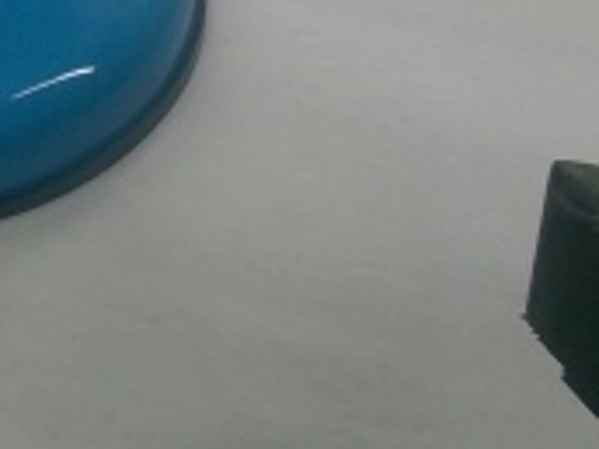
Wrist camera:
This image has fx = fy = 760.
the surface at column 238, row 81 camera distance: 8 inches
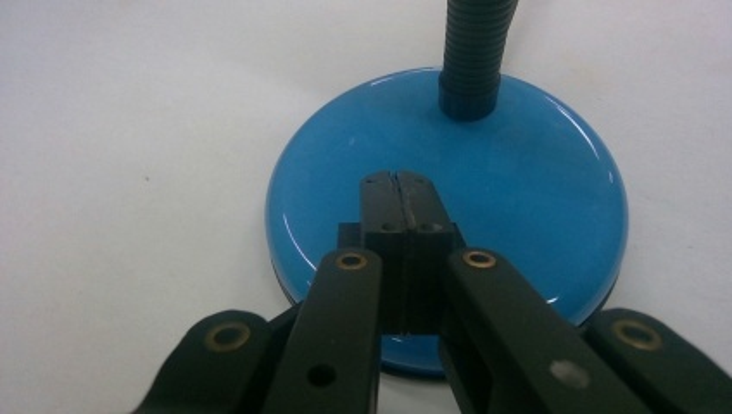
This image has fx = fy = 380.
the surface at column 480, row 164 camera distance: 6 inches
